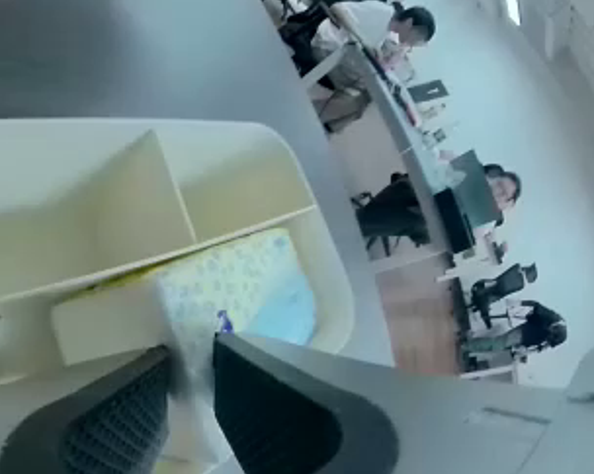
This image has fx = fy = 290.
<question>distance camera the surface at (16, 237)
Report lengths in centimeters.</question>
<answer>approx. 12.9 cm</answer>
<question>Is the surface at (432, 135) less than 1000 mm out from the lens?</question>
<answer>no</answer>
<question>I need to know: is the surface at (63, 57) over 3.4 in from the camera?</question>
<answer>yes</answer>
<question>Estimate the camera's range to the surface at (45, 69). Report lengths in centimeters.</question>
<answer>approx. 17.9 cm</answer>
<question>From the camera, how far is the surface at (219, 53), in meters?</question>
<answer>approx. 0.402 m</answer>
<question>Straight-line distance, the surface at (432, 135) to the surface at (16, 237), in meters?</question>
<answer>approx. 1.746 m</answer>
